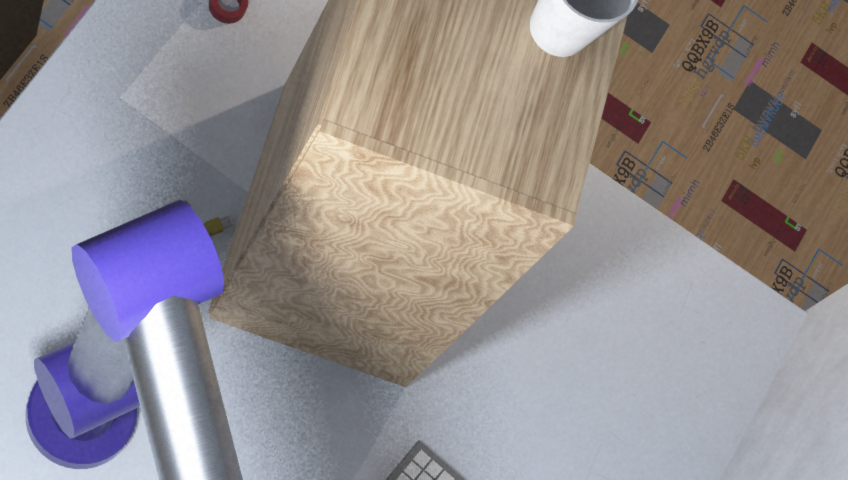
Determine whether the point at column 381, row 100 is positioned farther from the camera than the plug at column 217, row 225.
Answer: No.
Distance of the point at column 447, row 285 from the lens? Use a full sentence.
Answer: In camera coordinates, the point at column 447, row 285 has a depth of 2.05 m.
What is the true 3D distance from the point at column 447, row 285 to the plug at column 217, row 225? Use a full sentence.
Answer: The vector from the point at column 447, row 285 to the plug at column 217, row 225 has a length of 0.43 m.
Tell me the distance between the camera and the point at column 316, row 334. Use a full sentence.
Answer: The point at column 316, row 334 lies at roughly 2.29 m from the camera.
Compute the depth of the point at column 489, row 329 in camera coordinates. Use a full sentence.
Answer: The distance from the camera to the point at column 489, row 329 comes out to 2.44 m.
